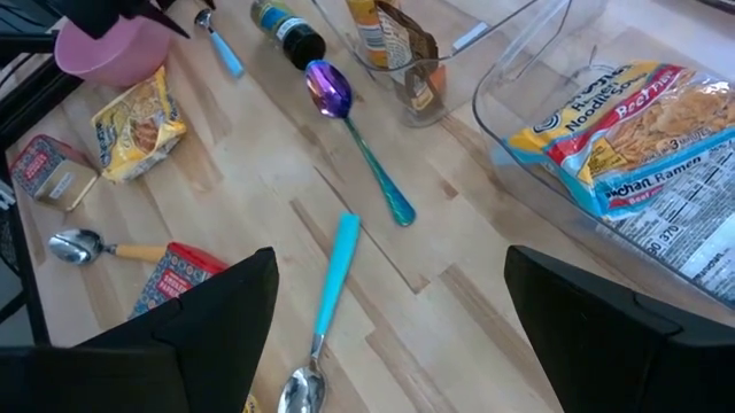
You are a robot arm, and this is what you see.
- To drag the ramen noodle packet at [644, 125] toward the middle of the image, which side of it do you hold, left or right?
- left
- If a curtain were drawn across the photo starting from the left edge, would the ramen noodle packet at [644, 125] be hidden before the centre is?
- no
